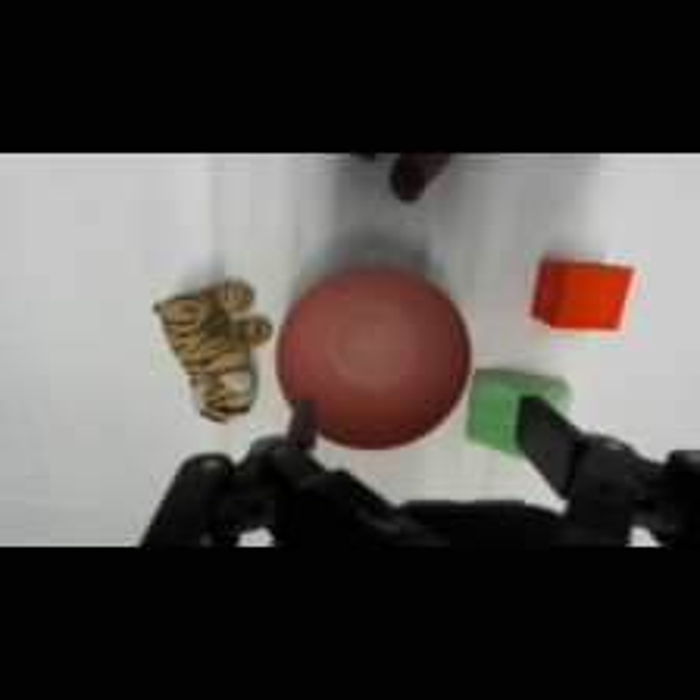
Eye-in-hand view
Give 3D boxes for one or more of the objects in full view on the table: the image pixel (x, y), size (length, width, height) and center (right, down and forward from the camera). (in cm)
- red cube: [567, 295]; [6.3, 5.7, 5.2]; [21.1, -5.3, 35.6] cm
- tiger plush toy: [214, 348]; [12.5, 7.9, 7.6]; [-12.0, 0.3, 36.7] cm
- pink bowl: [382, 357]; [17.0, 16.9, 5.6]; [2.3, 0.5, 37.5] cm

